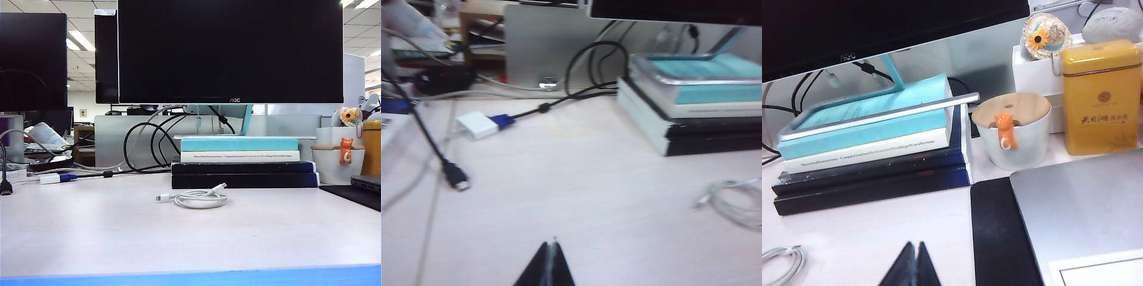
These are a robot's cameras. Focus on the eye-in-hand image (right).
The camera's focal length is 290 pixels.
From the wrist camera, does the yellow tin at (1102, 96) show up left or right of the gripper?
right

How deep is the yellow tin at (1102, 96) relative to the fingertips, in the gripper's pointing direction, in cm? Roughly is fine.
roughly 26 cm

